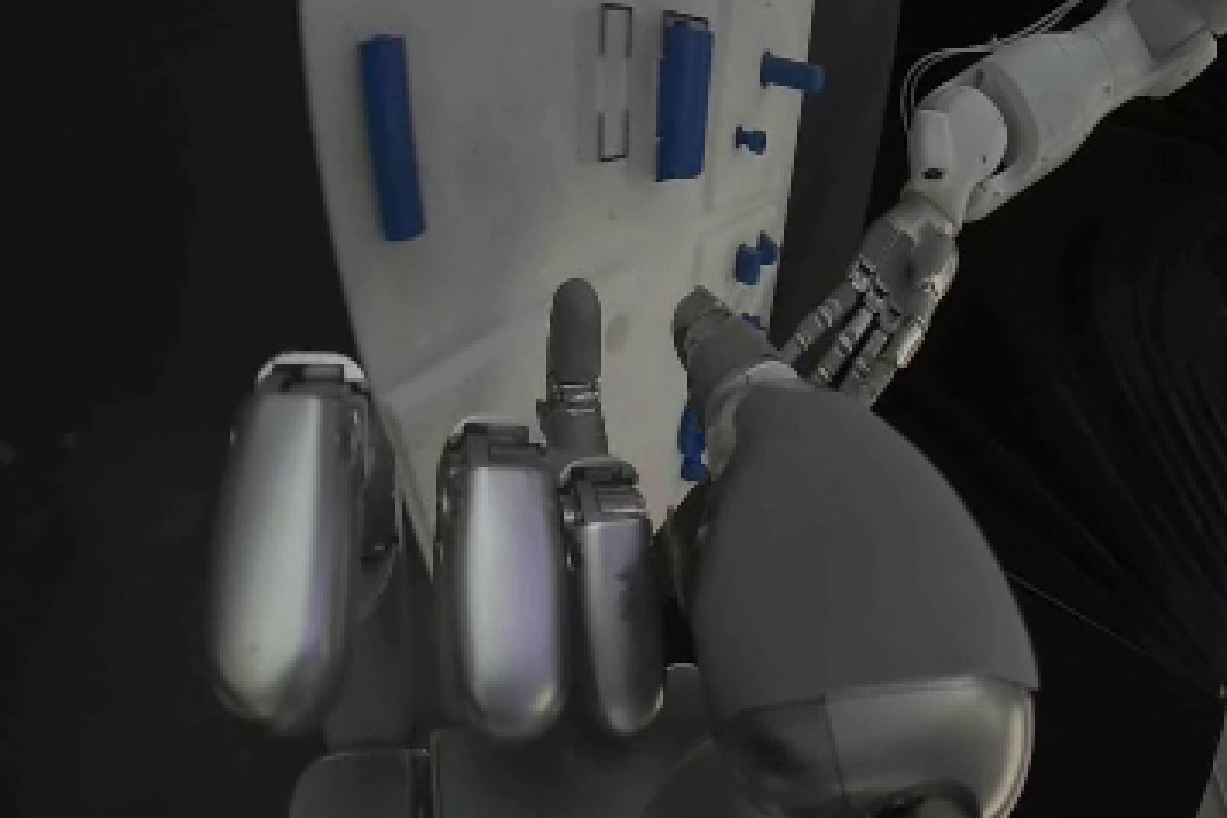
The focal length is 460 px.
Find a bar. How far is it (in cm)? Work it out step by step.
Position in the image: (393, 135)
Edges: (379, 35), (402, 237)
Apparent size = √((402 − 379)² + (237 − 35)²) = 203 px
Physical size ≈ 5.1 cm
Distance = focal length × physical size / apparent size = 460 × 5.1 / 203 = 11.6 cm
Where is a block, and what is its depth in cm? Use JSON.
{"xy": [678, 94], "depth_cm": 20.1}
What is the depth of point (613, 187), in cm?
22.4
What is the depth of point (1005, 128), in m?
0.342
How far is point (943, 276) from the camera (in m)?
0.349
